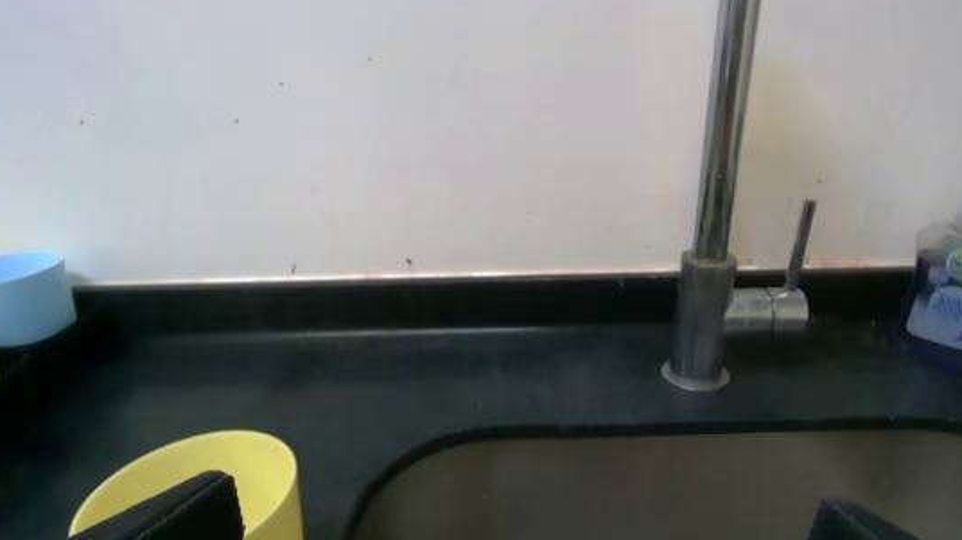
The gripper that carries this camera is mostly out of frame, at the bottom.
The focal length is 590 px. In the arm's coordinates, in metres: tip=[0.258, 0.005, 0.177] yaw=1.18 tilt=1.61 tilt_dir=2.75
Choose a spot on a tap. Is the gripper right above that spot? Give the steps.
Tap: at (724, 180)
Going straight down, the gripper lands: below the image
Gap right in the image ≈ 0.119 m
Gap up in the image ≈ 0.297 m
Image right, in the arm's axes = (cos(yaw), sin(yaw)) = (cos(1.18), sin(1.18)) = (0.381, 0.925)
Image up, in the arm's axes = (-sin(yaw), cos(yaw)) = (-0.925, 0.381)
Move = gap right * image right + gap up * image up = 0.119 * (0.381, 0.925) + 0.297 * (-0.925, 0.381) = (-0.229, 0.223) m
Target = tip + move = (0.258, 0.005) + (-0.229, 0.223) = (0.029, 0.228) m
Length of the move = sqrt((-0.229)^2 + 0.223^2) = 0.320 m
Lined up (within 0.02 m)? 0.320 >= 0.02, so no
